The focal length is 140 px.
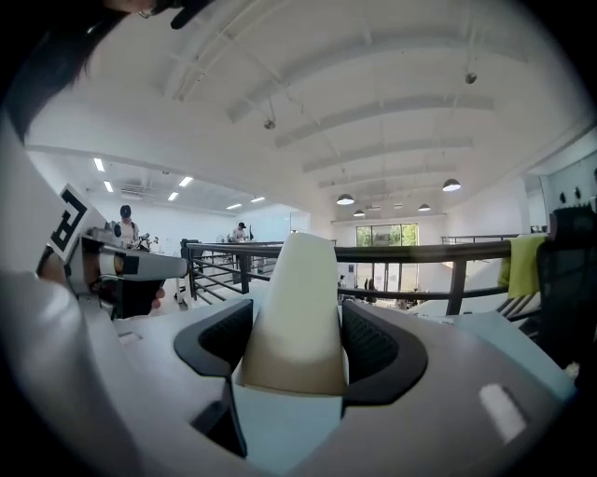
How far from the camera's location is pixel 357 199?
20.387 feet

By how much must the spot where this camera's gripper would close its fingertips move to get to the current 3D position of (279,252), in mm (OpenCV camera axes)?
(-110, 74, 776)

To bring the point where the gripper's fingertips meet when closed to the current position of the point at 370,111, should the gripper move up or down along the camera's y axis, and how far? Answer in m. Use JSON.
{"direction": "up", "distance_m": 2.636}

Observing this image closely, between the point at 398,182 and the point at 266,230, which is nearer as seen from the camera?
the point at 398,182

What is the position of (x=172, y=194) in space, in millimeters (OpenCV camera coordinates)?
(-4987, -1497, 4404)

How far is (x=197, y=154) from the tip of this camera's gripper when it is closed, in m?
3.141

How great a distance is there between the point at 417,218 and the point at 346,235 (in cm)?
325.0

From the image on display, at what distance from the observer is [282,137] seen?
326.5 cm

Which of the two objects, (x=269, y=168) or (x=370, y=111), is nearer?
(x=370, y=111)

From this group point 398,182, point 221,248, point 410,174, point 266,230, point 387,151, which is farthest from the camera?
point 266,230

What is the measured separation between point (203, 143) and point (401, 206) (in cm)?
697.0

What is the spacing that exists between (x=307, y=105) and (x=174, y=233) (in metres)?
6.393

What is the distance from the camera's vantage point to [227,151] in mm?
2664

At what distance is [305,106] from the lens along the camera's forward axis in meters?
2.360

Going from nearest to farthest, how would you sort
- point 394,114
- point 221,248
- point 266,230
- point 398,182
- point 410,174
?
point 221,248, point 394,114, point 410,174, point 398,182, point 266,230

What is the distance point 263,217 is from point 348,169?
13.416 ft

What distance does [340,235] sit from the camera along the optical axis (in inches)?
263.01

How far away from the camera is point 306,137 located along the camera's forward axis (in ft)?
10.477

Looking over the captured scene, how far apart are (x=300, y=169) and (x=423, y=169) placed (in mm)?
4258

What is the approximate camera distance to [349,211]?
641.9cm

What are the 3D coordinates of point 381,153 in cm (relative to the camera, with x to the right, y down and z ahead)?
(240.2, -225.0, 337.3)

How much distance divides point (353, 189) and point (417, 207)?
2879mm

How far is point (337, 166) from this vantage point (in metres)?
4.424

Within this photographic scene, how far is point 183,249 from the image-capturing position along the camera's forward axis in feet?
8.029

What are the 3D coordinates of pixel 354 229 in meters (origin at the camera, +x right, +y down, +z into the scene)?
(2.688, -0.108, 6.368)

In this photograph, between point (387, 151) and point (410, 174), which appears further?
point (410, 174)

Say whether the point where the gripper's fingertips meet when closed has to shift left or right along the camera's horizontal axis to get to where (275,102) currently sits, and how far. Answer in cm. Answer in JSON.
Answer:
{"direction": "left", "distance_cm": 43.0}
